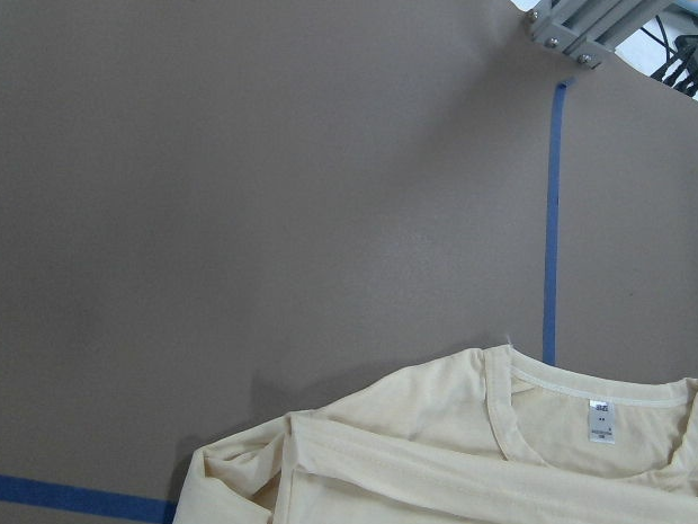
Looking at this photo, would you say the point at (510, 19) is nearer to the camera than the point at (584, 436)? Return a boolean.
Answer: false
What's the z-distance of the point at (28, 207) from the camera?
Answer: I'd say 0.258 meters.
The point at (361, 250) or the point at (625, 76), farther from camera?
Answer: The point at (625, 76) sits farther back.
What's the camera depth reading for the point at (226, 291)?
Answer: 0.281 meters from the camera.
Camera-to-point at (296, 337) range?
Answer: 0.288 meters from the camera.
